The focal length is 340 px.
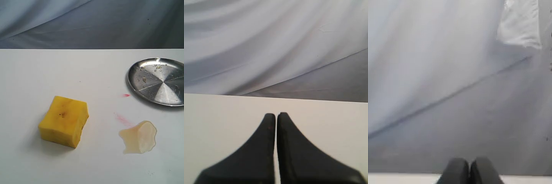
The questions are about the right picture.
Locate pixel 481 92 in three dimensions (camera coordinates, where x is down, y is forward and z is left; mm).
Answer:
(0, 1223, -77)

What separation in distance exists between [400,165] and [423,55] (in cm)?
42.3

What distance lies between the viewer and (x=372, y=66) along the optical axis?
3.992 ft

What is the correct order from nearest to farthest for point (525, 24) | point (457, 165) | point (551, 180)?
point (457, 165) → point (551, 180) → point (525, 24)

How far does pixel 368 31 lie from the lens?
119.5 centimetres

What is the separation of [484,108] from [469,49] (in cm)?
21.9

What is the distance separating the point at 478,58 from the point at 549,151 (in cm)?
43.1

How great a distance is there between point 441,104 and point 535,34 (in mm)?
408

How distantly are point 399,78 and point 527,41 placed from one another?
0.47 meters

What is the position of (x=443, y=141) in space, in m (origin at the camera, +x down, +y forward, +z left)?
(0.185, 1.260, 0.062)

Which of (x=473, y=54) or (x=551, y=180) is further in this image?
(x=473, y=54)

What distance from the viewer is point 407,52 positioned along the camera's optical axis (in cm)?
120.4

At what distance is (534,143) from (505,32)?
416 millimetres

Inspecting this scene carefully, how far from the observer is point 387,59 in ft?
3.97

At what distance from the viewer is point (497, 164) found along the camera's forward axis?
1.27 metres

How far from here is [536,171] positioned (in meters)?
1.26

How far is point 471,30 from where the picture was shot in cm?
118.2

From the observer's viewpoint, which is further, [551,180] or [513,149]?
[513,149]

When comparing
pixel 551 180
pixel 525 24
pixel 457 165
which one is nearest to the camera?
pixel 457 165

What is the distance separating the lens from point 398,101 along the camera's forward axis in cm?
123.8

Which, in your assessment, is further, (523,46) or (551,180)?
(523,46)

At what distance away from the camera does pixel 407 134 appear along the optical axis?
1.26m

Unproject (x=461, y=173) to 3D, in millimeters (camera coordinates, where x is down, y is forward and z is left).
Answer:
(24, 101, 0)
